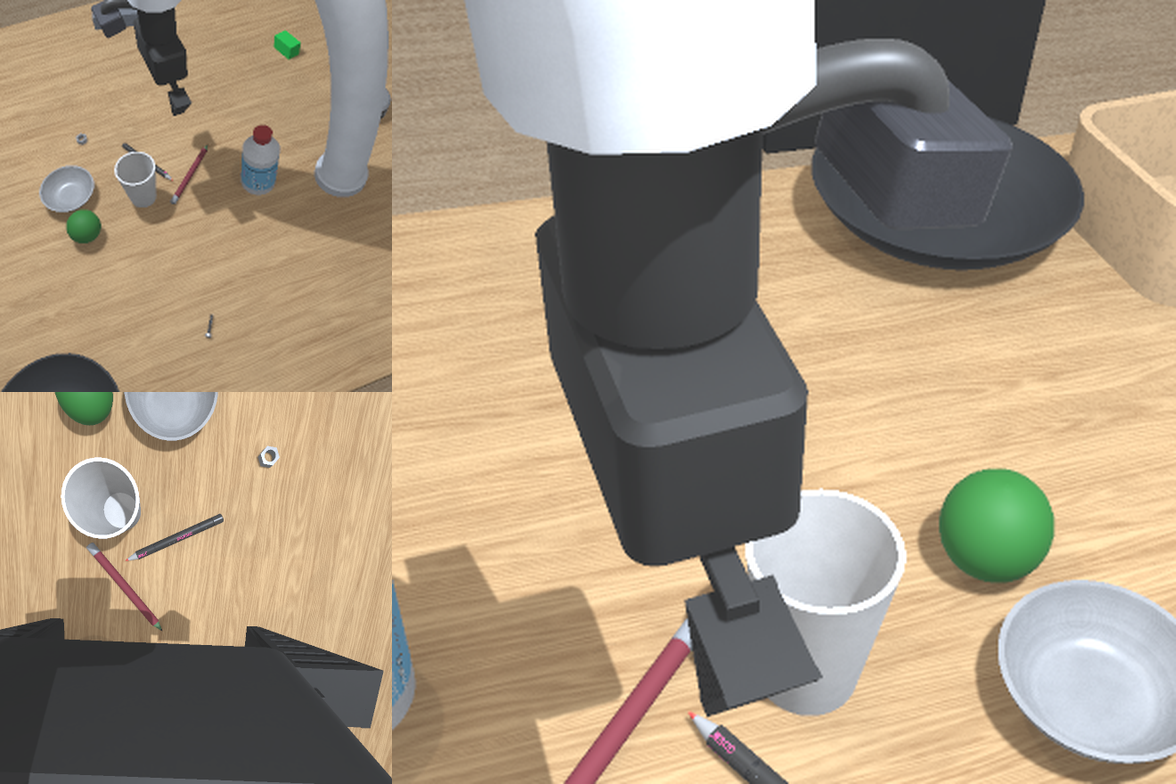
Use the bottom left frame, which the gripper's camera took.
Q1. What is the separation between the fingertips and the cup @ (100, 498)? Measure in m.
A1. roughly 0.201 m

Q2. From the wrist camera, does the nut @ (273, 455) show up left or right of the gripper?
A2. right

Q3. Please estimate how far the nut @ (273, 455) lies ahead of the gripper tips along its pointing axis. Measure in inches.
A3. roughly 7.1 in

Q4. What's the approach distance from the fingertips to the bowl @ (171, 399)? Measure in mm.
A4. roughly 182 mm

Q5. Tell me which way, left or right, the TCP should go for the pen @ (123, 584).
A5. left

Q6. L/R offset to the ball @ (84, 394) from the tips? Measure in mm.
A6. left by 75 mm

